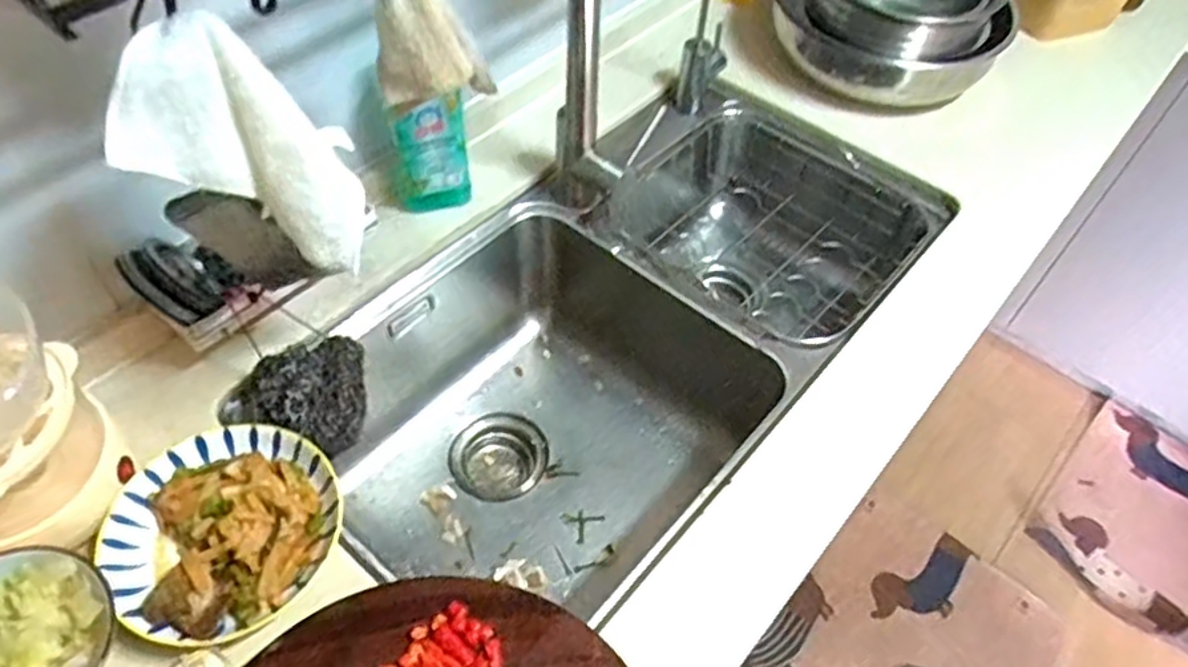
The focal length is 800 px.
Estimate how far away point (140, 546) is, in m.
0.59
